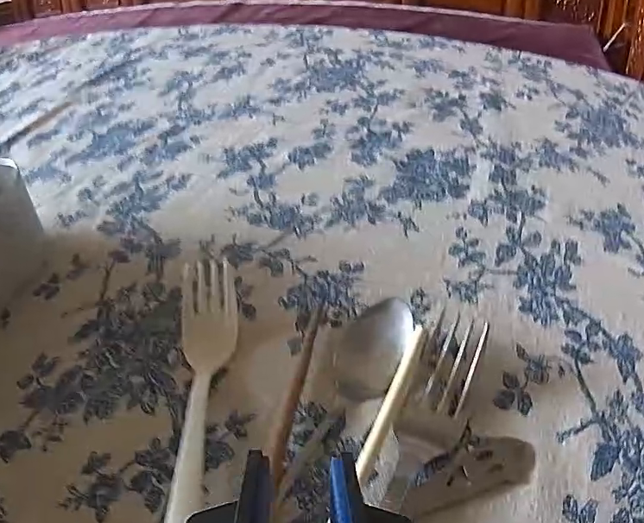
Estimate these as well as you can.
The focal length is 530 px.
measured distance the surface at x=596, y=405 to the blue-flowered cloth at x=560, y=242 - 10 cm
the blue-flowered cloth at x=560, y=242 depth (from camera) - 27 cm
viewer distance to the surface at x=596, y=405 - 19 cm
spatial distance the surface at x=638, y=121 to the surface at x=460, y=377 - 34 cm
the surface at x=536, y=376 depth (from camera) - 20 cm
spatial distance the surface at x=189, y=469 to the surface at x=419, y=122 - 29 cm
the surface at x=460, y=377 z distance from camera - 20 cm
